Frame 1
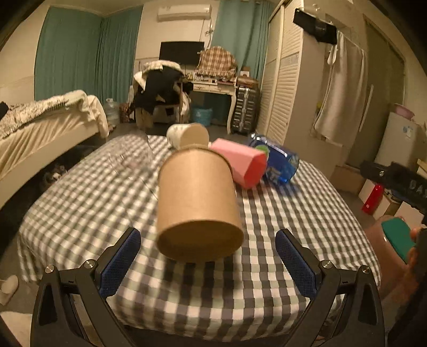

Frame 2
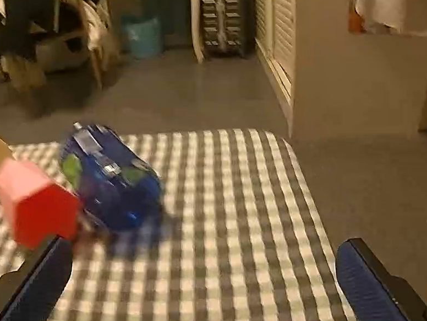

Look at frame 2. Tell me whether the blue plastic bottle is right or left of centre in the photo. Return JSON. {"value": "left"}
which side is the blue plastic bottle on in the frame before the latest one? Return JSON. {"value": "right"}
